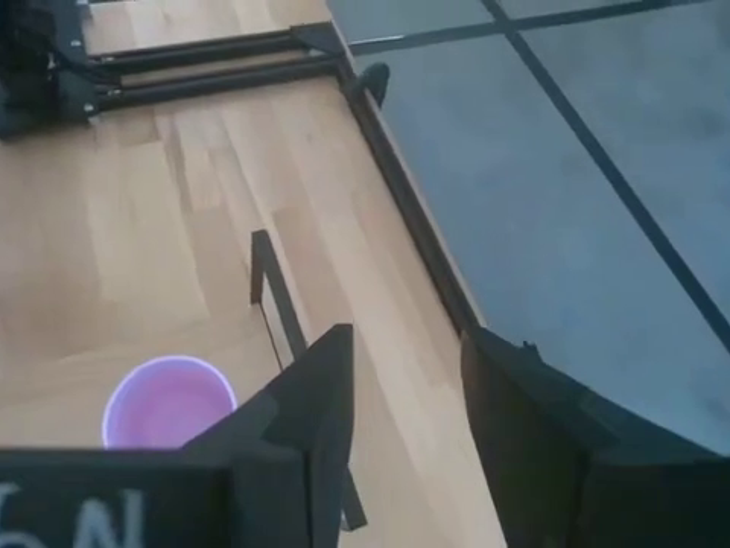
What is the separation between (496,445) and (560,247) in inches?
68.83

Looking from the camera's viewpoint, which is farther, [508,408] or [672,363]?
[672,363]

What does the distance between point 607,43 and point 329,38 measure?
2.090 metres

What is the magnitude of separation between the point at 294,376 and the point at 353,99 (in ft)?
2.046

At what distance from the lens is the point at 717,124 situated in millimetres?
2163

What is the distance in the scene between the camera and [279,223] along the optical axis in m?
0.562

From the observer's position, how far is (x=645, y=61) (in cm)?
226.8

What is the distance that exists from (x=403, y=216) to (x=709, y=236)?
175.8 centimetres

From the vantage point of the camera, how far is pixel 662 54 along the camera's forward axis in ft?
7.602

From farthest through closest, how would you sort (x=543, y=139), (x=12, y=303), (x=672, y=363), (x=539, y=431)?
(x=543, y=139)
(x=672, y=363)
(x=12, y=303)
(x=539, y=431)

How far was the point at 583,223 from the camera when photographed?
1.773 meters

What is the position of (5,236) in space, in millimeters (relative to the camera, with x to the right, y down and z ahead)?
(-369, -38, 495)

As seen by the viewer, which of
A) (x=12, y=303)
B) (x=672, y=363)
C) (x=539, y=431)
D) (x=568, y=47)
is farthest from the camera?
(x=568, y=47)

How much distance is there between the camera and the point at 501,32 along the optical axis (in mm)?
2165

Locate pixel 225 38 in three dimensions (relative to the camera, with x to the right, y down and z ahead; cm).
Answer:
(-18.4, -31.0, 64.8)

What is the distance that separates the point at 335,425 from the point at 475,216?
1679 mm

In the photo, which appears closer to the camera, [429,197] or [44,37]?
[44,37]

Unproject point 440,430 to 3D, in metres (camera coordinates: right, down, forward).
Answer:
(0.074, 0.154, 0.493)

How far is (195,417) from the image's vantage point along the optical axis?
0.414 meters

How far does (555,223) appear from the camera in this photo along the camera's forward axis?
1.750 metres

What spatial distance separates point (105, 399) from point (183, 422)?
0.222ft

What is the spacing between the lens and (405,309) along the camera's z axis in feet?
1.781

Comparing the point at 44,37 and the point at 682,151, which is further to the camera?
the point at 682,151
